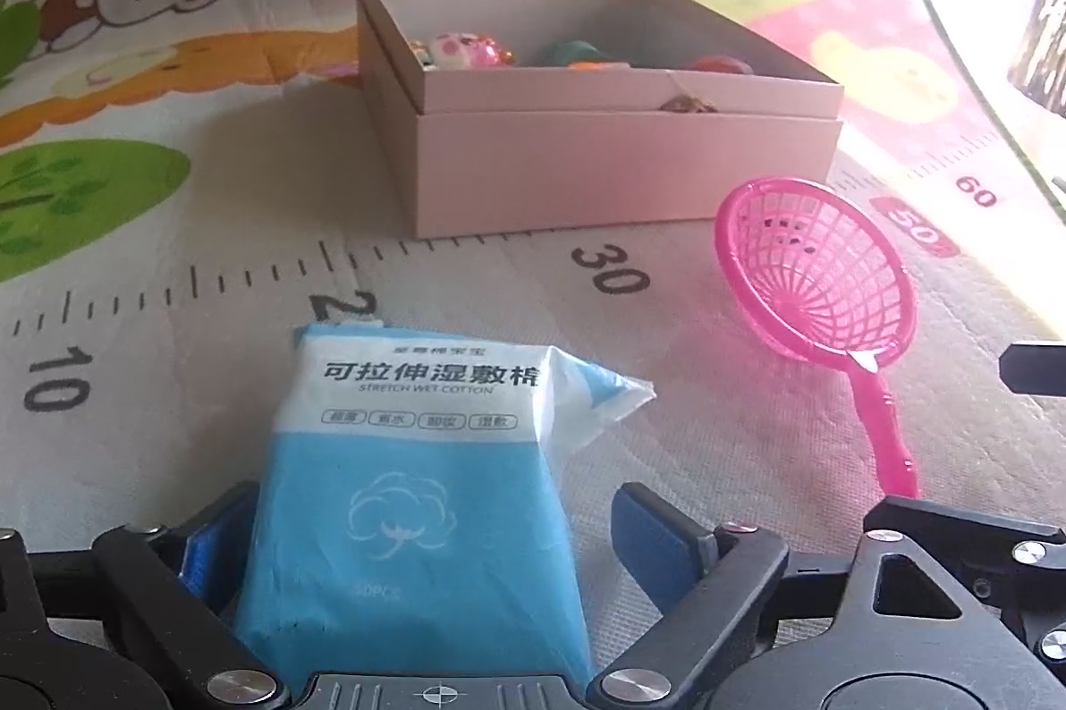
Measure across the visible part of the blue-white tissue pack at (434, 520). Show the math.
Real span ≈ 5.5 cm
Edge pixels: (262, 486), (571, 548)
Apparent span = √((571 - 262)² + (548 - 486)²) = 315 px
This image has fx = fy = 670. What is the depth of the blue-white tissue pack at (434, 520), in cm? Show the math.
Depth = focal length · real span / apparent span = 670 · 5.5 / 315 = 11.7 cm
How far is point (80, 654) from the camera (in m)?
0.061
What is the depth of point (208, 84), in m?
0.375
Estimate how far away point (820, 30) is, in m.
0.442
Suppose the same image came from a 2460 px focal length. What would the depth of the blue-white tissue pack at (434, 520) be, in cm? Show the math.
Depth = focal length · real span / apparent span = 2460 · 5.5 / 315 = 43.0 cm
